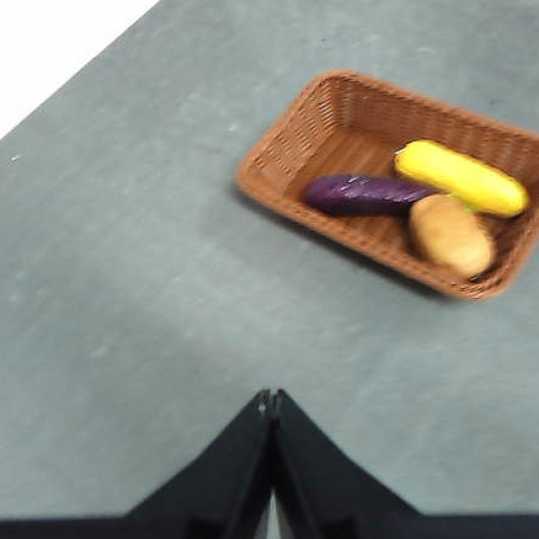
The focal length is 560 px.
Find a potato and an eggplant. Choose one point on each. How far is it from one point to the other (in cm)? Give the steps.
Potato: at (452, 234), depth ≈ 51.2 cm
Eggplant: at (361, 192), depth ≈ 55.8 cm
Difference across the image ≈ 8.9 cm
Depth difference = 55.8 - 51.2 = 4.6 cm
Distance = √(difference across the image² + depth difference²) = √(8.9² + 4.6²) = 10.0 cm
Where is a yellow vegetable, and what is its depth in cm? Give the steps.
Pixel: (462, 177)
Edges: (402, 149), (525, 210)
Span in the image = √((525 - 402)² + (210 - 149)²) = 137 px
Physical span ≈ 13.8 cm
Distance = focal length · physical span / span in the image = 560 · 13.8 / 137 = 56.4 cm
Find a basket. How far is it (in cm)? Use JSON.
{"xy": [275, 153], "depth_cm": 61.2}
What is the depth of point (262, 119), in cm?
71.0
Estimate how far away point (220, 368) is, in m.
0.551
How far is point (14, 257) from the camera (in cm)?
67.0
